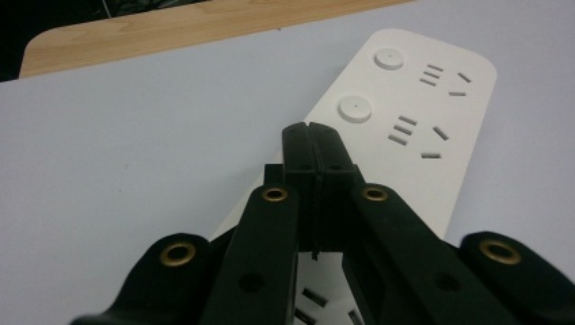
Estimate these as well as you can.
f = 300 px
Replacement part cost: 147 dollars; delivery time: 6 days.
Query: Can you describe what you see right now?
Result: My black gripper, with its fingers closed, is over a white power strip with round buttons and socket slots on a pale surface.
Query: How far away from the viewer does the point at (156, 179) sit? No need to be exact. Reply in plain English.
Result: From the viewpoint of this photo, the point at (156, 179) is 15cm away.
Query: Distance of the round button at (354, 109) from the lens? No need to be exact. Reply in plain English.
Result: The camera is separated from the round button at (354, 109) by 13cm.
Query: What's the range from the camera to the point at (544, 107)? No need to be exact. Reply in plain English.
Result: From the lens, the point at (544, 107) is about 18cm away.
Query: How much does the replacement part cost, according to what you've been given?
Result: The replacement part costs 147 dollars.
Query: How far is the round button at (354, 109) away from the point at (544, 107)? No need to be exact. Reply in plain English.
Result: As the crow flies, the round button at (354, 109) to the point at (544, 107) is 14cm.
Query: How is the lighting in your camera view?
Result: Somewhat dim, but clear enough
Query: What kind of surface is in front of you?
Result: It is a flat, pale grey-blue surface, with a strip of light wood beyond it.
